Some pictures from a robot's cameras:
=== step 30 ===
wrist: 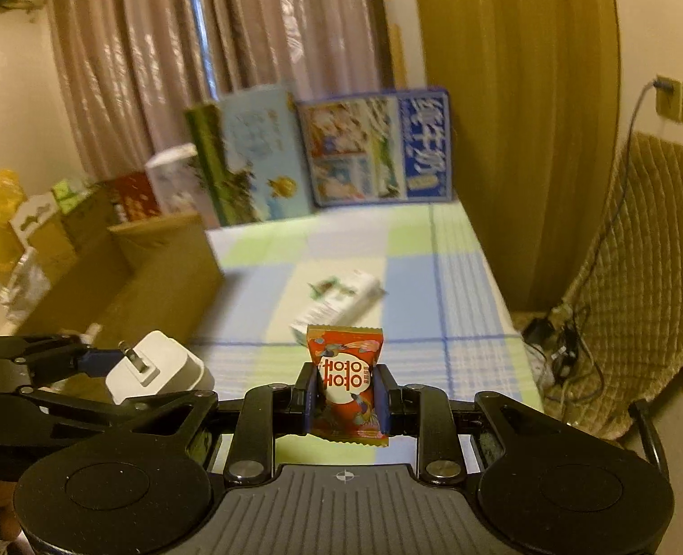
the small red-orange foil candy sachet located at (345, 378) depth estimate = 13 centimeters
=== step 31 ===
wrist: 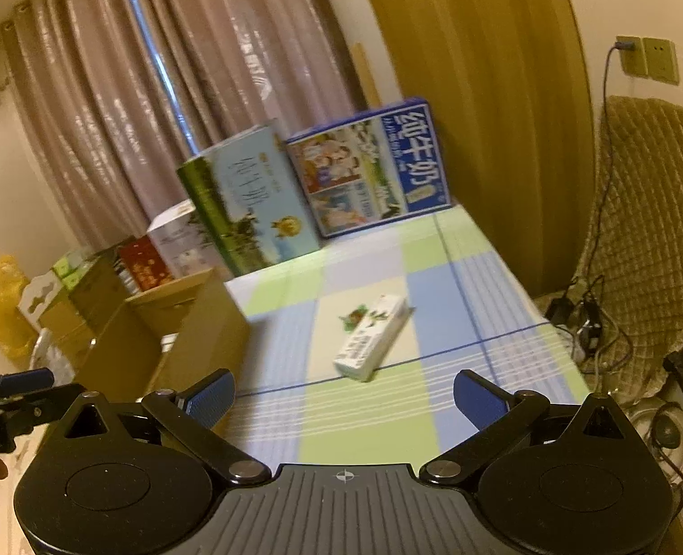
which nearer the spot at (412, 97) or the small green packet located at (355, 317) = the small green packet located at (355, 317)
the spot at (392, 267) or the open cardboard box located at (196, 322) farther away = the spot at (392, 267)
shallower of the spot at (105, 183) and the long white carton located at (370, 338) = the long white carton located at (370, 338)
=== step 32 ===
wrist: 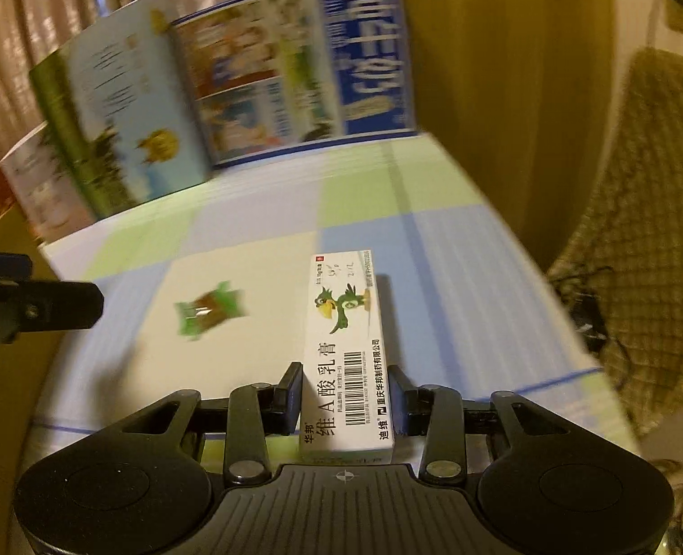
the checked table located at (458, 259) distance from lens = 23 centimeters
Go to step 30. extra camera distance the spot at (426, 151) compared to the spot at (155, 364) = 41 centimeters
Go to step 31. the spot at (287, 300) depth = 58 centimeters
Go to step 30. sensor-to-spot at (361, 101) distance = 55 centimeters
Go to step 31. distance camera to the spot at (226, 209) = 62 centimeters
